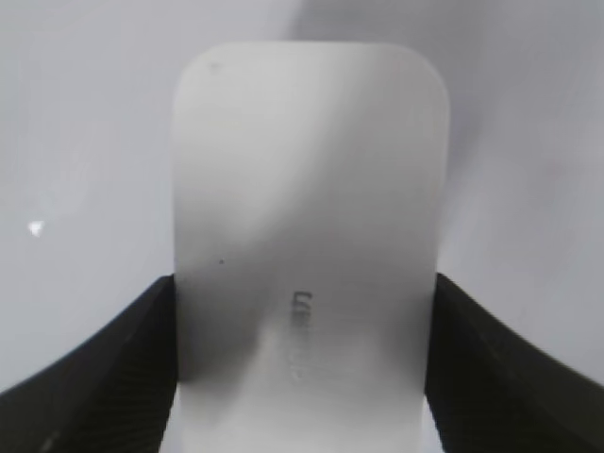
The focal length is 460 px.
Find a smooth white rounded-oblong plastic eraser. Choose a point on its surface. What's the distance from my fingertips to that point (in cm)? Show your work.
Where the fingertips would meet: pixel (299, 306), depth ≈ 12.1 cm
Smooth white rounded-oblong plastic eraser: pixel (311, 151), depth ≈ 10.0 cm
Forward = object depth - fingertip depth = 10.0 - 12.1 = -2.1 cm
Right of the fingertips ≈ 0.3 cm
Down from the fingertips ≈ -3.8 cm
Distance = √(forward² + right² + down²) = √((-2.1)² + 0.3² + (-3.8)²) = 4.4 cm
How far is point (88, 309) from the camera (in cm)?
21.9
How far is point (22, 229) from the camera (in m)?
0.215
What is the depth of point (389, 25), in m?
0.188
